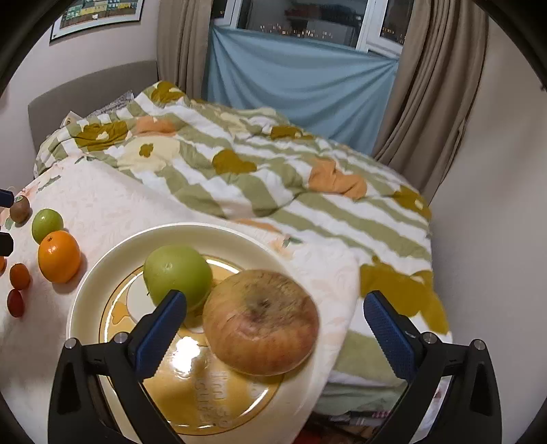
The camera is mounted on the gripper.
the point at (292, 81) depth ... 1.101 m
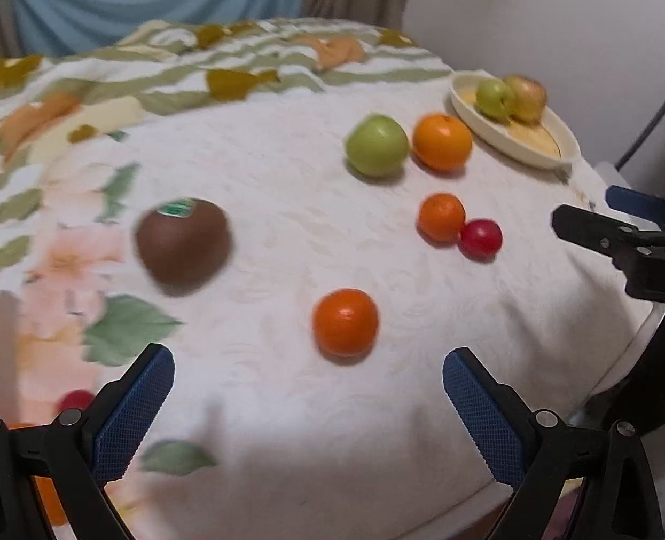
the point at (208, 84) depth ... 0.601 m
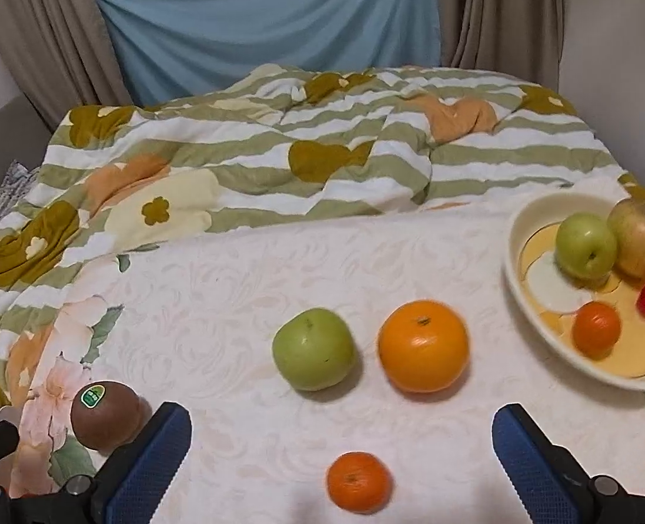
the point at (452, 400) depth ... 0.210 m
